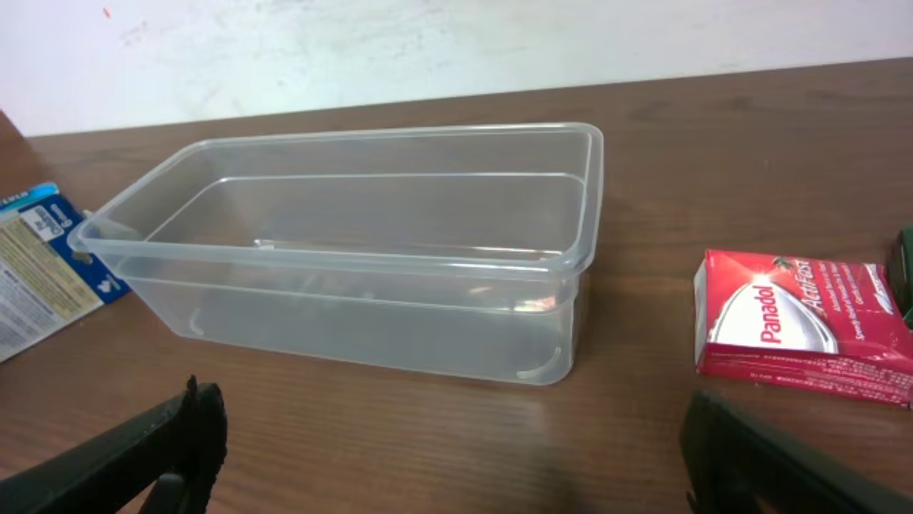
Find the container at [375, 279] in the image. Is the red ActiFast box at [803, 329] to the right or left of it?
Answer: right
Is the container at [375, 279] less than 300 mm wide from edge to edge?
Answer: yes
